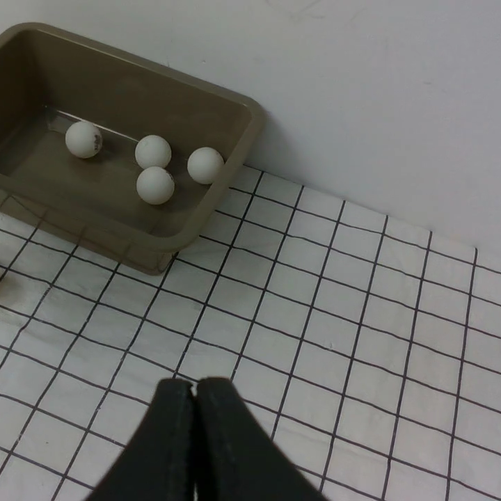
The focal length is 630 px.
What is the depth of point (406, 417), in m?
0.552
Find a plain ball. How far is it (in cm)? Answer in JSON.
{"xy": [152, 148], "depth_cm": 69.1}
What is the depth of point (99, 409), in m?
0.538
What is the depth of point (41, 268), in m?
0.628
